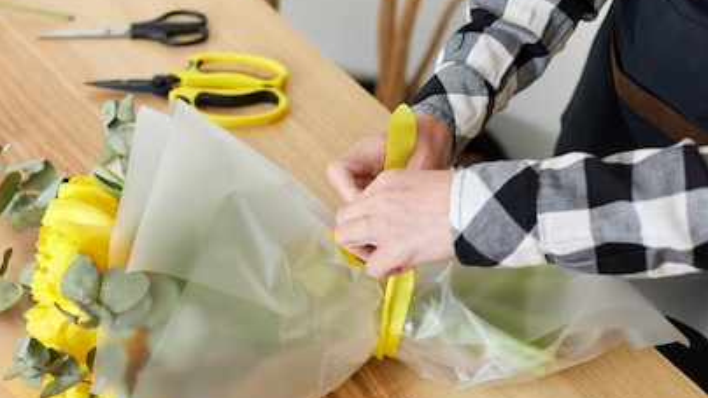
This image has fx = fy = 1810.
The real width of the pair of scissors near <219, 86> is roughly 0.07 metres.
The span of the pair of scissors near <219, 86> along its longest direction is 0.18 metres.
